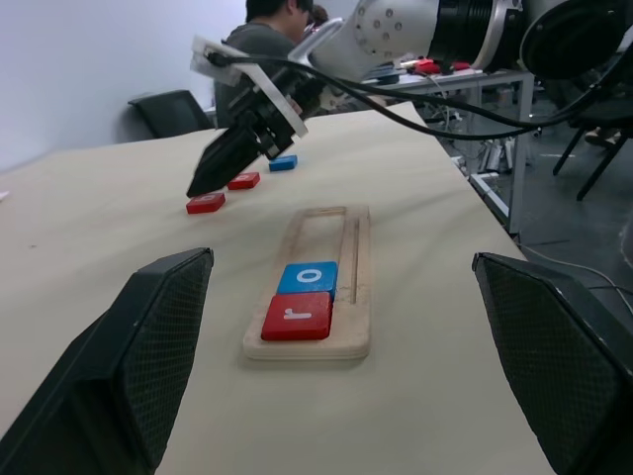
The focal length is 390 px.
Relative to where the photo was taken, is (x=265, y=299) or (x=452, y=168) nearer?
(x=265, y=299)

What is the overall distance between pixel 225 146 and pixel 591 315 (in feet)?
0.929

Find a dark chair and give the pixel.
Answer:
(172,112)

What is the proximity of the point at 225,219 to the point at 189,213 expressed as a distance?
0.049 meters

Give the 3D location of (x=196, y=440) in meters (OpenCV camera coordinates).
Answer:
(-0.043, 0.071, 0.137)

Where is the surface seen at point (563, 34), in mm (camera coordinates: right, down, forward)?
(155, -130, 241)

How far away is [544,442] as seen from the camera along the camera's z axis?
0.072 m

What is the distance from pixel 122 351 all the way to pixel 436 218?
0.830 ft

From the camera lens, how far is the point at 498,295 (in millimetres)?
91

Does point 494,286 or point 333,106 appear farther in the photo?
point 333,106

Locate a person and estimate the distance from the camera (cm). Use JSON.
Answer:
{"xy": [267, 35], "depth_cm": 93.8}

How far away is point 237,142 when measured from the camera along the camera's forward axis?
0.302 meters

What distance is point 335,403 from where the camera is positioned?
0.497 ft

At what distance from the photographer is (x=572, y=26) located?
0.236m

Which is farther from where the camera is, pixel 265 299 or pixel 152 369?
pixel 265 299

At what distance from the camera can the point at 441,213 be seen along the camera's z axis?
0.287 meters

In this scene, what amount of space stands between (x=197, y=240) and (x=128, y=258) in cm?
5.4

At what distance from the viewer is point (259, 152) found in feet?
1.024

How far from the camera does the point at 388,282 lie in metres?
0.218

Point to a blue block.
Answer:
(284,162)
